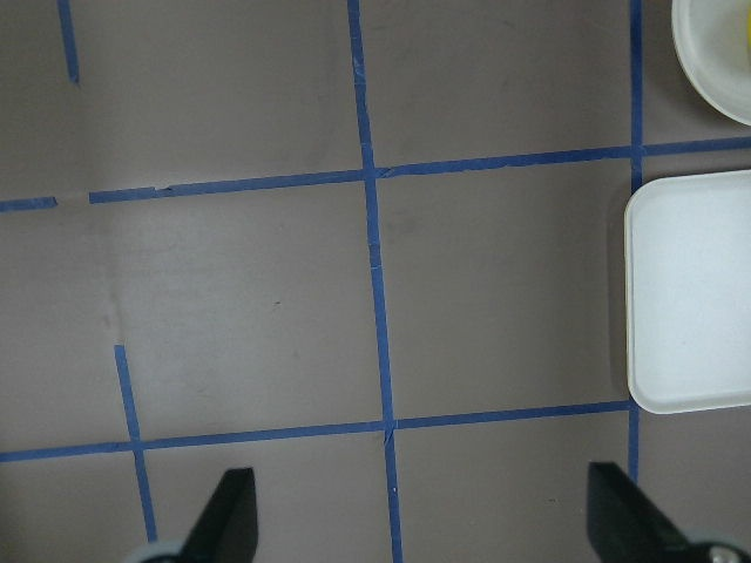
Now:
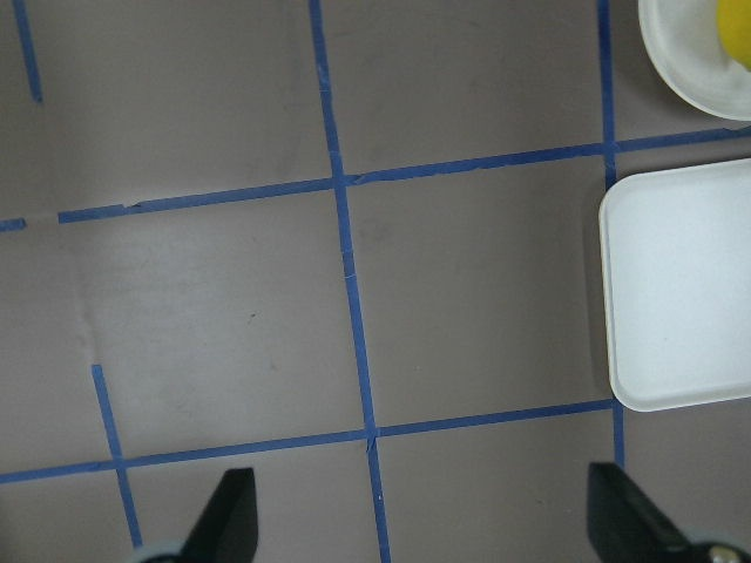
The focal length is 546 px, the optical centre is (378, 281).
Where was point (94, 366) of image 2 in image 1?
[117, 347]
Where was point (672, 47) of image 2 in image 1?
[703, 54]
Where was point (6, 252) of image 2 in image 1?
[36, 230]
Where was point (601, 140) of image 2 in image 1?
[629, 143]
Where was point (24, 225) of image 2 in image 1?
[54, 204]
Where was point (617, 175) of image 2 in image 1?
[644, 178]
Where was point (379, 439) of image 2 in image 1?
[397, 431]
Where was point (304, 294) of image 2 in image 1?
[329, 284]
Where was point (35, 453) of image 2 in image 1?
[54, 432]
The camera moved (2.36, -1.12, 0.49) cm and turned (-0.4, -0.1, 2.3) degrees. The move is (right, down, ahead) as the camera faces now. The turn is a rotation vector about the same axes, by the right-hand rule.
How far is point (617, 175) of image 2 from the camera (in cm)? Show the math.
Match in image 1: (644, 178)
Lens distortion: small
With the camera's turn undone = (644, 178) rotated by (0.4, 0.1, -2.3) degrees = (641, 163)
Parallax in x = 641 - 617 = 24 px
Pixels from centre = 641 - 378 = 263 px
Depth = (focal length * move right - pixels from centre * move ahead) / parallax = (546 * 2.36 - 263 * 0.49) / 24 = (1288.56 - 128.87) / 24 = 1159.69 / 24 = 48.3 cm
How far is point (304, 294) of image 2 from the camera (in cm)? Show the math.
Match in image 1: (329, 284)
Lens distortion: small
With the camera's turn undone = (329, 284) rotated by (0.4, 0.1, -2.3) degrees = (330, 282)
Parallax in x = 330 - 304 = 26 px
Pixels from centre = 330 - 378 = -48 px
Depth = (focal length * move right - pixels from centre * move ahead) / parallax = (546 * 2.36 - (-48) * 0.49) / 26 = (1288.56 - (-23.52)) / 26 = 1312.08 / 26 = 50.5 cm
